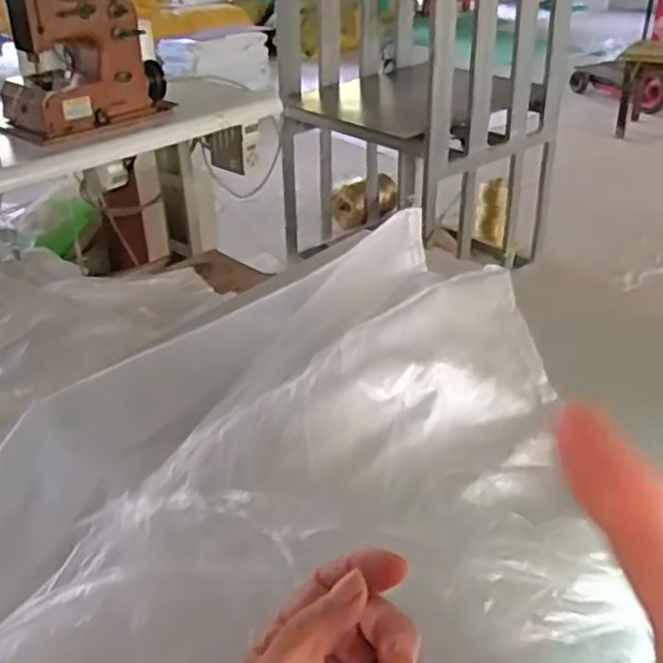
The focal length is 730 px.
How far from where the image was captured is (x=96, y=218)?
2.194 meters

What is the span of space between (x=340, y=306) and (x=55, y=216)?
5.643 ft

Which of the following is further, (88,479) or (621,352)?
(621,352)

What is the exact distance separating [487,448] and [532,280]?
1588 mm

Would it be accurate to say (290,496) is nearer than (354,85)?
Yes

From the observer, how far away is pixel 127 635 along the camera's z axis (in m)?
0.471

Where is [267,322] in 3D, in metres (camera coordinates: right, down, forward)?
(-0.061, -0.010, 0.700)

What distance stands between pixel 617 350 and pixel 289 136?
113.1cm

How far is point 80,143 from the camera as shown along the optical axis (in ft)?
4.834

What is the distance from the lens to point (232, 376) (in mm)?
644

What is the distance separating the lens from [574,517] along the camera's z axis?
1.676 feet

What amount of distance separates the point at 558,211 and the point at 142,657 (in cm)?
222.0

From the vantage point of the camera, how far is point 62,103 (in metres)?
1.432

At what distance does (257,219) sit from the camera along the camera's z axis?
226.4 centimetres

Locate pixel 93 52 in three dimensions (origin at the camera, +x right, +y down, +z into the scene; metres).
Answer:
(-0.505, -0.592, 1.499)

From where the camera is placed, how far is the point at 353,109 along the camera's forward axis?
2248 mm

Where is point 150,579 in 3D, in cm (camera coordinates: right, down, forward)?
(-11.5, 15.6, 47.7)

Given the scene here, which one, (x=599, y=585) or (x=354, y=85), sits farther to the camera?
(x=354, y=85)

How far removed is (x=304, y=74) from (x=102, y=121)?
842 millimetres

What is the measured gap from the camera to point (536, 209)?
211.2 centimetres

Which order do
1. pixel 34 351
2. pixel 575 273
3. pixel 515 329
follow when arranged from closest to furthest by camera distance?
pixel 515 329, pixel 34 351, pixel 575 273

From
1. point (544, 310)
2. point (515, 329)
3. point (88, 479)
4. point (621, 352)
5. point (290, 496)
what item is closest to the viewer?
point (290, 496)

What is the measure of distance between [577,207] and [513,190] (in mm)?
514
